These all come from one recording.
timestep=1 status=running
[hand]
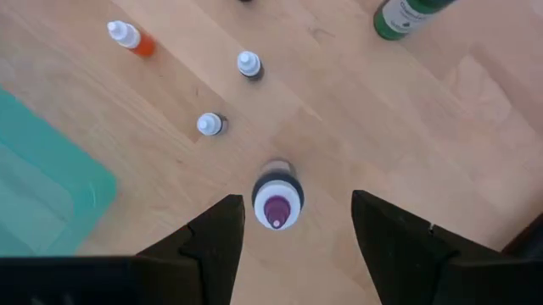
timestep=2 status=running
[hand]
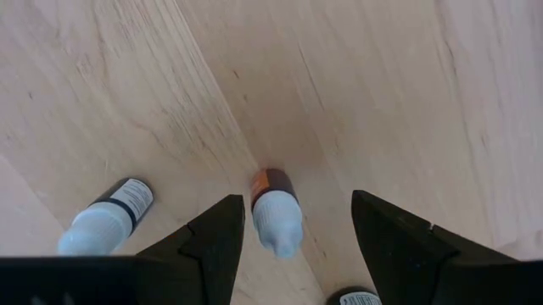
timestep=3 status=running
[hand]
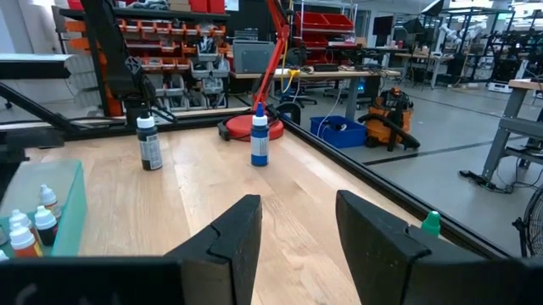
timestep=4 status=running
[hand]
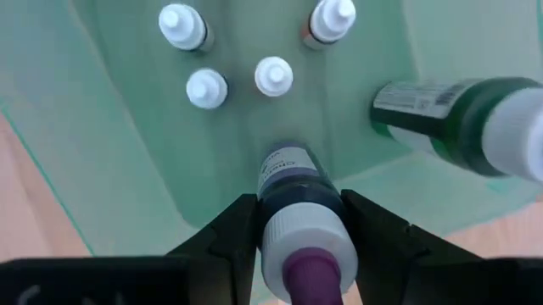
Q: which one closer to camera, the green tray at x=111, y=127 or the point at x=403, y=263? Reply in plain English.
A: The point at x=403, y=263, by the look of it.
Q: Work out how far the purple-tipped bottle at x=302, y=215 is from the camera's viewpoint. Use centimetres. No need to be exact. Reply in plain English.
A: Its depth is about 7cm.
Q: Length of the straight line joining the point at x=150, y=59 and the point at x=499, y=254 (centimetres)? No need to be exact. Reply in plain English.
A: approx 29cm
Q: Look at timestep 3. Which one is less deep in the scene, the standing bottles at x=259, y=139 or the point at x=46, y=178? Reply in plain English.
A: Going with the point at x=46, y=178.
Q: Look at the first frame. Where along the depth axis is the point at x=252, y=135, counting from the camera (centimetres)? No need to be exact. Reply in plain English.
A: Somewhere near 26cm.
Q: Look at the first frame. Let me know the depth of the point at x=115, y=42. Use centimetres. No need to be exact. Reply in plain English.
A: 25cm, roughly.
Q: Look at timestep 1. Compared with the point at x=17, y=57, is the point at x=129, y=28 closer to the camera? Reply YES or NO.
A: YES.
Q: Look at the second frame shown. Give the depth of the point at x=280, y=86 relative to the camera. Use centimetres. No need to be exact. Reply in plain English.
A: Estimated at 12cm.
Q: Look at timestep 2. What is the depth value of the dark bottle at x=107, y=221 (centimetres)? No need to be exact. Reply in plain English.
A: About 10cm.
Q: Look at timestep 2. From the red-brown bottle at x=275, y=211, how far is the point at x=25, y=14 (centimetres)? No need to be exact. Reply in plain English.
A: The distance is about 12cm.
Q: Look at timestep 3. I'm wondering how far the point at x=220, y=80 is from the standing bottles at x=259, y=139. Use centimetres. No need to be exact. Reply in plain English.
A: It's about 194cm.
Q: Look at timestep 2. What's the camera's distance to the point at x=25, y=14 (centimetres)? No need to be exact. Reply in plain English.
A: It's 10cm away.
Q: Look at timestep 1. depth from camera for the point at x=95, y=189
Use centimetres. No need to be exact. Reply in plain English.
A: Roughly 26cm from the viewpoint.
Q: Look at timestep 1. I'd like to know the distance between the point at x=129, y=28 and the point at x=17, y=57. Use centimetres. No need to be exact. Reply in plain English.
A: Approximately 13cm.
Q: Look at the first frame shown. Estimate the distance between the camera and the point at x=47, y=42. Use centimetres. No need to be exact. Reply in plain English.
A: Roughly 25cm.
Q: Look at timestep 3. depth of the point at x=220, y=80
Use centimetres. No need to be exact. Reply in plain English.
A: 231cm or so.
